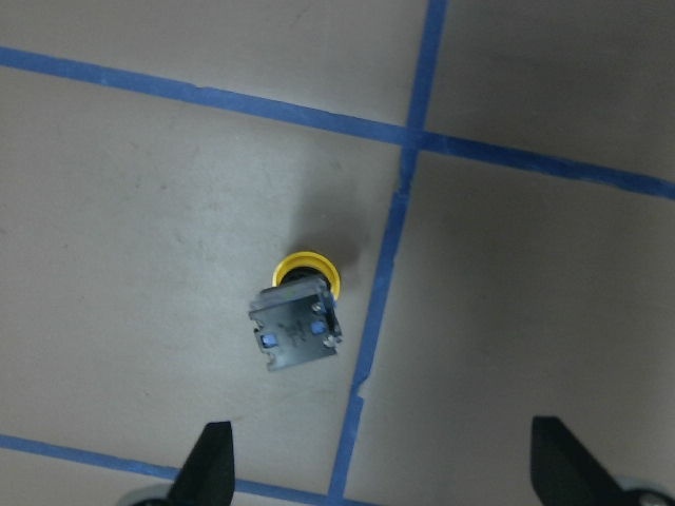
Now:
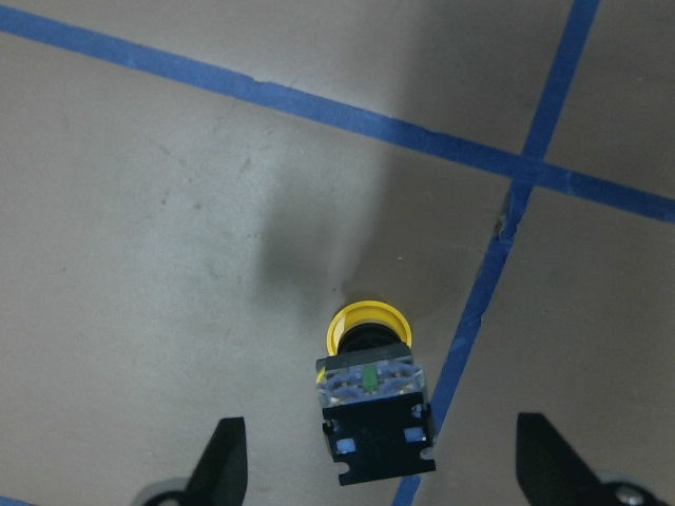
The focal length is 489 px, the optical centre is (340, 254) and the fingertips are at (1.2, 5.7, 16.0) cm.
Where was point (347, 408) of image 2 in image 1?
[266, 310]
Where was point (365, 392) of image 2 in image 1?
[281, 300]
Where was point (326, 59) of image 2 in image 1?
[247, 66]
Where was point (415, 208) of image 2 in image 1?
[330, 175]
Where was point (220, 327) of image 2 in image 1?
[190, 283]
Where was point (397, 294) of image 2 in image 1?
[324, 245]
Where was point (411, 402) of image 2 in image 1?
[311, 301]
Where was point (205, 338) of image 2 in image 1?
[178, 293]
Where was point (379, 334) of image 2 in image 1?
[304, 271]
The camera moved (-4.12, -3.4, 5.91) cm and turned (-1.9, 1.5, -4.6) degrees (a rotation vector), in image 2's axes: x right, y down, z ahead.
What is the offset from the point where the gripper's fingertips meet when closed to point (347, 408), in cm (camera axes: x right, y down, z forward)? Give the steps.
Same point in image 1: (266, 310)
Lens distortion: small
Without the rotation = (266, 310) rotated by (1.9, -1.5, 4.6) degrees = (249, 287)
Disparity in y = 287 - 408 = -121 px
Pixels from centre = 287 - 254 = 33 px
Depth = (focal length · move down - pixels from centre · move ahead) / disparity = (489 · (-3.4) - 33 · 5.91) / (-121) = (-1662.6 - 195.03) / (-121) = -1857.63 / (-121) = 15.4 cm
Right of the camera = (x - centre x) · depth / focal length = (347 - 340) · 15.4 / 489 = 0.2 cm
Down from the camera = (y - centre y) · depth / focal length = (408 - 254) · 15.4 / 489 = 4.8 cm
Offset = (right, down, depth) - fingertips = (0.2, 4.8, 15.4) - (1.2, 5.7, 16.0) = (-1.0, -0.9, -0.6) cm
Would closing now pinch that exact spot? yes
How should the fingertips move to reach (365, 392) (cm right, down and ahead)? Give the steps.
Same point in image 1: (281, 300)
Lens distortion: small
Without the rotation = (281, 300) rotated by (1.9, -1.5, 4.6) degrees = (265, 278)
Disparity in y = 278 - 392 = -114 px
Pixels from centre = 278 - 254 = 24 px
Depth = (focal length · move down - pixels from centre · move ahead) / disparity = (489 · (-3.4) - 24 · 5.91) / (-114) = (-1662.6 - 141.84) / (-114) = -1804.44 / (-114) = 15.8 cm
Right of the camera = (x - centre x) · depth / focal length = (365 - 340) · 15.8 / 489 = 0.8 cm
Down from the camera = (y - centre y) · depth / focal length = (392 - 254) · 15.8 / 489 = 4.5 cm
Offset = (right, down, depth) - fingertips = (0.8, 4.5, 15.8) - (1.2, 5.7, 16.0) = (-0.4, -1.2, -0.2) cm
Would closing now pinch that exact spot? maybe
